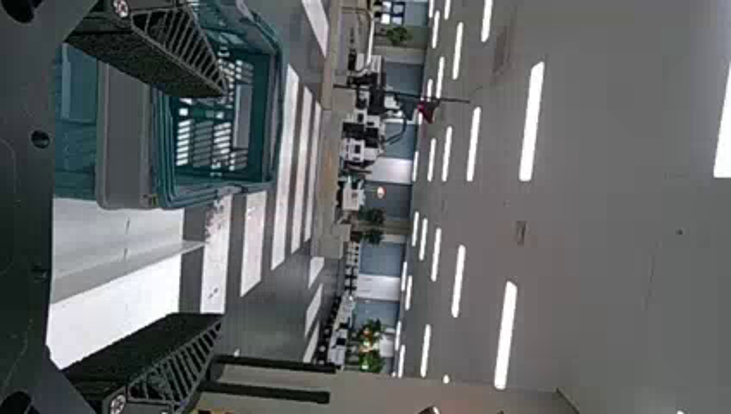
**Of the point at (576,175) and the crate seen at (130,137), which lies nearer to the camera? Return JSON.**
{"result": "crate seen at (130,137)"}

**what is distance between the point at (383,311) and the crate seen at (130,137)
Use m. Return JSON.**
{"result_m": 14.57}

**Does the gap between the lens and the point at (306,268) exceed 13 m? Return JSON.**
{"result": false}

**i need the depth for the point at (383,311)
Use m. Return JSON.**
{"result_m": 14.21}

**Less than 7 m between the lens and the point at (261,254)? Return JSON.**
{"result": true}

**How far from the camera would you say the point at (526,356) is (m)? Return JSON.**
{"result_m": 3.65}

**Depth estimate for the point at (540,199), please. Use m. Return JSON.**
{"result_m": 3.72}

